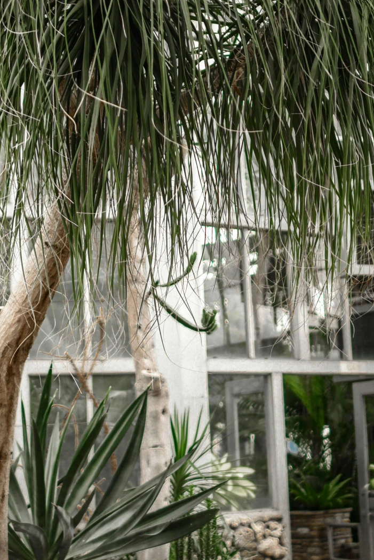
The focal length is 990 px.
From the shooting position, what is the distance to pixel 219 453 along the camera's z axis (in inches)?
224

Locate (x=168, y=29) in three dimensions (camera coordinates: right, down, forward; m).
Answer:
(-0.03, -0.46, 1.81)

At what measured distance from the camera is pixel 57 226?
2219mm

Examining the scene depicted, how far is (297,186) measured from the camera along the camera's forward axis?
1991mm

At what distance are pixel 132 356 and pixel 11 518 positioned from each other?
2.03 metres

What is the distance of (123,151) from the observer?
1855 mm

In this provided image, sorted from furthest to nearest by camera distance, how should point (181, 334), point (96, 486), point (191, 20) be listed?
point (181, 334) > point (96, 486) > point (191, 20)

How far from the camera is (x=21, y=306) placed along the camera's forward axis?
8.76ft

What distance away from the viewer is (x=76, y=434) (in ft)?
17.4

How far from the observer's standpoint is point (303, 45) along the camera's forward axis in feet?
6.38

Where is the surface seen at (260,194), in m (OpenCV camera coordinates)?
(0.16, -0.19, 2.18)

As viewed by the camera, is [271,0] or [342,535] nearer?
[271,0]

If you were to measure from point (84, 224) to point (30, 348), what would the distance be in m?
0.86

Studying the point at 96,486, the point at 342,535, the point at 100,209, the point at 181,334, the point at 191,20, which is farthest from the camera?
the point at 342,535

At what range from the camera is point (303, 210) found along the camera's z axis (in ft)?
6.49

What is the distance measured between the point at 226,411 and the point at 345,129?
3962 millimetres

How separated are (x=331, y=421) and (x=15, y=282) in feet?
16.7

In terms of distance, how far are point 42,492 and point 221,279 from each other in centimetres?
151

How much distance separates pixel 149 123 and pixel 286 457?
16.5 ft

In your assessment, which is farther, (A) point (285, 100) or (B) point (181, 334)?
(B) point (181, 334)

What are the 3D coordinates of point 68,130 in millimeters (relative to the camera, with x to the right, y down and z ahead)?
(-233, -295, 1935)

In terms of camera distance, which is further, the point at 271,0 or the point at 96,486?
the point at 96,486

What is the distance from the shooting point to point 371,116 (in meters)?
1.94
